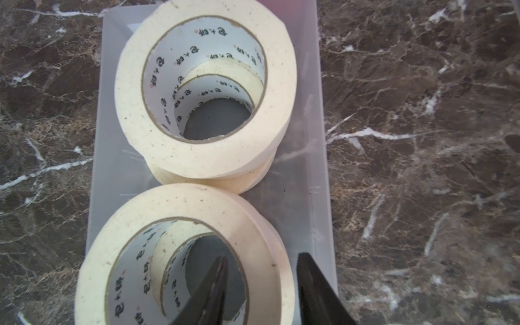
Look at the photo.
How far must the jaws travel forward to reach the level of the roll @ (192, 33)?
Answer:
About 9 cm.
The gripper should point straight at the roll @ (192, 33). How far must it move in each in-plane direction?
Answer:
5 cm to the left; 11 cm up.
